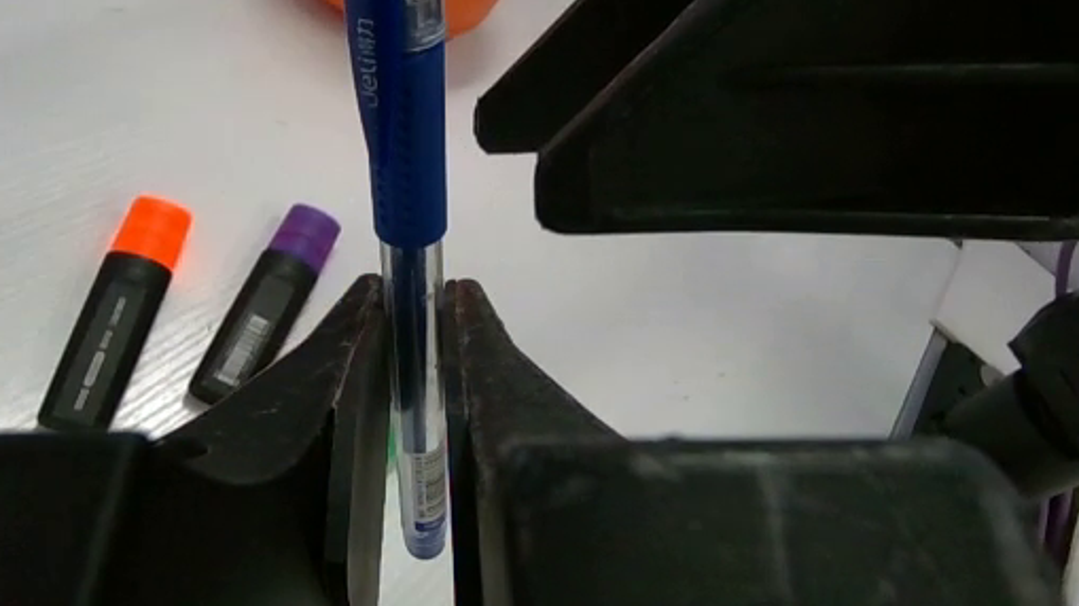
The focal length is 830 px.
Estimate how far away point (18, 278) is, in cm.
32.2
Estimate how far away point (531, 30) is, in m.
0.603
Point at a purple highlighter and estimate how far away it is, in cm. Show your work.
Pixel: (255, 329)
Opposite edges: (238, 293), (294, 323)
Span in the image = √((294 − 238)² + (323 − 293)²) = 64 px
Actual span ≈ 2.7 cm
Distance = focal length × actual span / span in the image = 830 × 2.7 / 64 = 35.0 cm
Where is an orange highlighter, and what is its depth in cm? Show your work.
Pixel: (121, 306)
Opposite edges: (85, 305), (147, 331)
Span in the image = √((147 − 85)² + (331 − 305)²) = 67 px
Actual span ≈ 2.5 cm
Distance = focal length × actual span / span in the image = 830 × 2.5 / 67 = 31.0 cm
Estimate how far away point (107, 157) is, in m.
0.376
